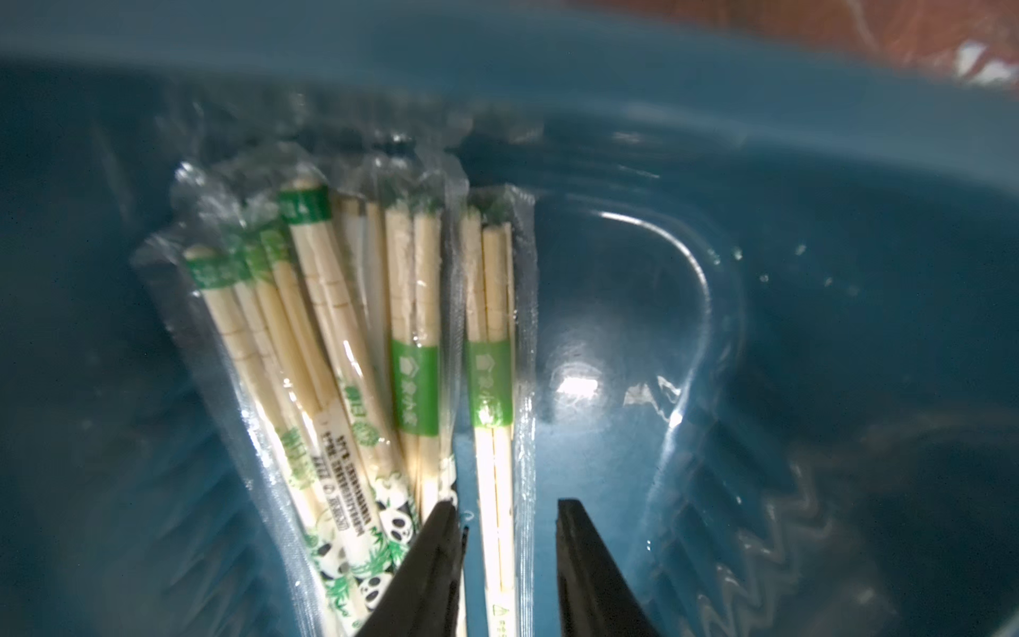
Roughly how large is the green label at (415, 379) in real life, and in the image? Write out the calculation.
True size ~ 2.5 cm
Opposite edges: (415, 344), (415, 434)
Size in pixels = 434 - 344 = 90 px
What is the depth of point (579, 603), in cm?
6.9
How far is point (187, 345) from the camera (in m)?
0.09
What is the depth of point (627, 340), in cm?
10.2
